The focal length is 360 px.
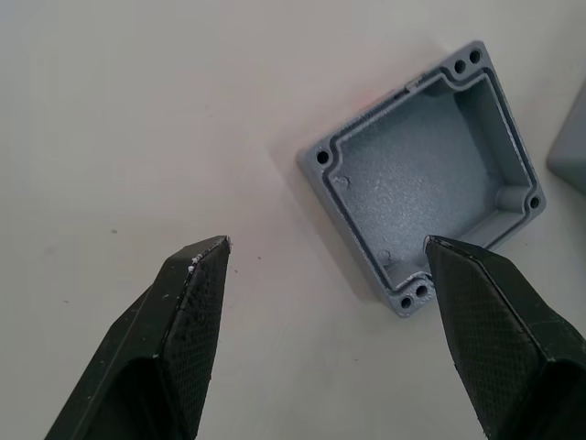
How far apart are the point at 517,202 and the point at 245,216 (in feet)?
0.36

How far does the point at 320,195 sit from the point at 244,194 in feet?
0.09

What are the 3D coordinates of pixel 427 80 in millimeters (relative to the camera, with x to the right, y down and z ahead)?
(47, -49, 127)

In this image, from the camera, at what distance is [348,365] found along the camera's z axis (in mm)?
145

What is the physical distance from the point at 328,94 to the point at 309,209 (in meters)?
0.04

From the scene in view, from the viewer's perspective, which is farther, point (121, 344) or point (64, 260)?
point (64, 260)

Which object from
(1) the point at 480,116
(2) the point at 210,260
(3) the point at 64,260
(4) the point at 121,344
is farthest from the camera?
(1) the point at 480,116

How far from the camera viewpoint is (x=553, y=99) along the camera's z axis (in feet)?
0.52

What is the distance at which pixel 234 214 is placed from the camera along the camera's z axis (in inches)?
5.14

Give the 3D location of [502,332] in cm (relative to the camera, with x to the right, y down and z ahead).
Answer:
(3.7, 2.0, 6.3)

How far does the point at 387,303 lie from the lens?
0.459ft

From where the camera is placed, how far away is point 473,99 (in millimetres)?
140

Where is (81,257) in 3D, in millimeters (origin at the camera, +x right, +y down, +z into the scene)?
(-72, 13, 121)

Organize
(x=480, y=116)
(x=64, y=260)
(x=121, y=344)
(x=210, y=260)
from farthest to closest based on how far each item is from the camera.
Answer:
(x=480, y=116) → (x=64, y=260) → (x=210, y=260) → (x=121, y=344)

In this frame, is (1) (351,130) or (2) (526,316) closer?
(2) (526,316)

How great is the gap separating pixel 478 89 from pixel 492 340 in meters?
0.10

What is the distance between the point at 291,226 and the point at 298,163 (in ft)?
0.08

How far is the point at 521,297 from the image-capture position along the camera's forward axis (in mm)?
64

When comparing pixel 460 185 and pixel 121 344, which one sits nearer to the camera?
pixel 121 344

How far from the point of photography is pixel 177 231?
0.415 ft

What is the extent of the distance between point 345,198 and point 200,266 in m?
0.08

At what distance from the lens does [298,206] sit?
136mm

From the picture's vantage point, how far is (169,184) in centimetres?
12.4
